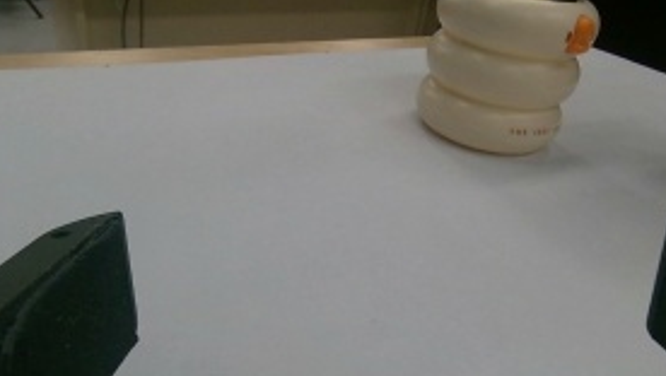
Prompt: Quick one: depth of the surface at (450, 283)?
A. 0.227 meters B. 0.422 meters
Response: A

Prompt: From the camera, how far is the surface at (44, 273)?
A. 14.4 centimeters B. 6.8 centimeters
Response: B

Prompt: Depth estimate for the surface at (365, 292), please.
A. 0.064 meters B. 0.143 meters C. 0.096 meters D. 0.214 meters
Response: D

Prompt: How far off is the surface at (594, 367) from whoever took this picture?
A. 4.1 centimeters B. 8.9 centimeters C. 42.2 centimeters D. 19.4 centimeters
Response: D

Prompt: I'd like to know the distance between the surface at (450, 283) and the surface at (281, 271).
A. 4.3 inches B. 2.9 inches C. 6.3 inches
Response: B

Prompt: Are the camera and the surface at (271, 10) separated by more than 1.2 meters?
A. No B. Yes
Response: B

